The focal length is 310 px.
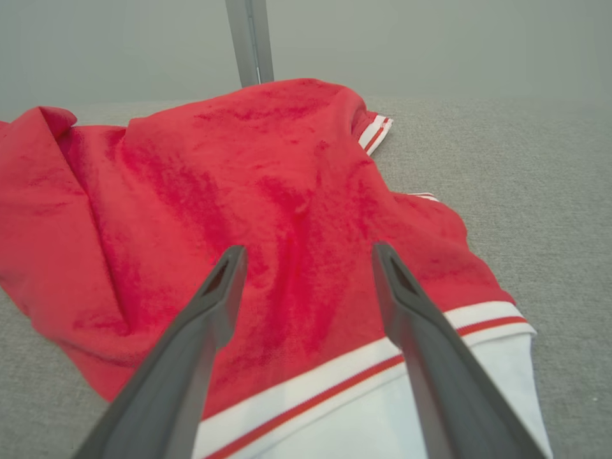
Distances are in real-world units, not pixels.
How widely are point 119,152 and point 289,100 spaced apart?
0.136m

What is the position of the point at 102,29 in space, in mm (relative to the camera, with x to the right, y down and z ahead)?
(-413, -409, 608)

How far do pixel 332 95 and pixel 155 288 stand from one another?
0.634 ft

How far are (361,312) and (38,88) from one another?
0.936 metres

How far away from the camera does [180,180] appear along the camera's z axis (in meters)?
0.204

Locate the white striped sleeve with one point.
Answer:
(336, 414)

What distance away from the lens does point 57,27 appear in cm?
60.8

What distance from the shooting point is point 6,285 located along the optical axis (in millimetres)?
170

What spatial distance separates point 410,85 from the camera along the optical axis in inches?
25.54

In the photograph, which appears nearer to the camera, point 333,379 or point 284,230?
point 333,379

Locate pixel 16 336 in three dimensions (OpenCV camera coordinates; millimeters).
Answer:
(-150, 56, 153)

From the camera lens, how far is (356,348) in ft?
0.462

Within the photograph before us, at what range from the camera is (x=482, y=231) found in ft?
0.637

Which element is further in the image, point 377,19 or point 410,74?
point 410,74

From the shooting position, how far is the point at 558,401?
12.9 cm

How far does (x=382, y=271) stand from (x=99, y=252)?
0.161 metres

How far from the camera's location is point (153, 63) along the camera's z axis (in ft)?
2.124

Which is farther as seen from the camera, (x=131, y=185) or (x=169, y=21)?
(x=169, y=21)
